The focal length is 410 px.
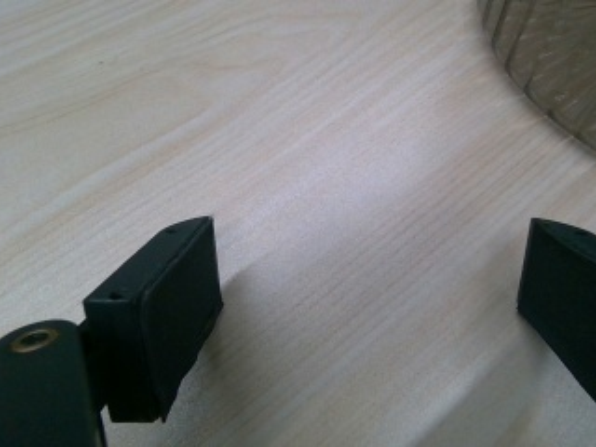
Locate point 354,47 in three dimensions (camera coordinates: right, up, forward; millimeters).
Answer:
(21, 64, 146)

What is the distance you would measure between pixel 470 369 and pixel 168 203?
0.092m

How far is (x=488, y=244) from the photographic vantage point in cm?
10.6

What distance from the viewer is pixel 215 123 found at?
0.133 m

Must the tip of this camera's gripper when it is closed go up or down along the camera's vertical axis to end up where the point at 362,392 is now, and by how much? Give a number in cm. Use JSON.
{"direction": "down", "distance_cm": 3.1}

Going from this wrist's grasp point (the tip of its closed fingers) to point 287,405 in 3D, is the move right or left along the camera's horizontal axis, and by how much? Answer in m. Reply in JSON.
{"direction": "left", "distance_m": 0.022}

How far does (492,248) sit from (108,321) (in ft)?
0.301

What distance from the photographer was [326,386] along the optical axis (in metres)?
0.093

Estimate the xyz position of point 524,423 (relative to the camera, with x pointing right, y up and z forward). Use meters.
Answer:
(0.051, -0.045, 0.086)

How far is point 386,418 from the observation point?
8.9cm

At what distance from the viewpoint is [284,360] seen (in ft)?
0.318

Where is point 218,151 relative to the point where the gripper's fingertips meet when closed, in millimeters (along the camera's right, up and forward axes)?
(-44, 30, 16)

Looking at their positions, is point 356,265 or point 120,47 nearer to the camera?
point 356,265

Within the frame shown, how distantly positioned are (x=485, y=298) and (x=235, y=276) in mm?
65

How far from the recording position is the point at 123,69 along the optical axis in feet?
0.487

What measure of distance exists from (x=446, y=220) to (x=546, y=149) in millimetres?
43

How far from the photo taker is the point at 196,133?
0.132 meters

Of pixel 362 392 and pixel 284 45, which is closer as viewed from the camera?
pixel 362 392

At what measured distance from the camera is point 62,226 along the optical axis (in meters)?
0.120

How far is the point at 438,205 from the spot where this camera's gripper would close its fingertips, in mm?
24

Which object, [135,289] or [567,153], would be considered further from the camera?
[567,153]

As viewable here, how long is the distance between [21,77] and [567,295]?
7.05 inches

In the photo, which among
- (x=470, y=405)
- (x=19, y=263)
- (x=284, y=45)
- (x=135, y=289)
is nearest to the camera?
(x=135, y=289)

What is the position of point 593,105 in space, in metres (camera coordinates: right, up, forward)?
(0.093, 0.037, 0.118)

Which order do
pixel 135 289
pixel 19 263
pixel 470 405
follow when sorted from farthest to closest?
pixel 19 263 → pixel 470 405 → pixel 135 289

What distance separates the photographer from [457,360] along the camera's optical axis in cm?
9.3

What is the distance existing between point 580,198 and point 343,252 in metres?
0.071
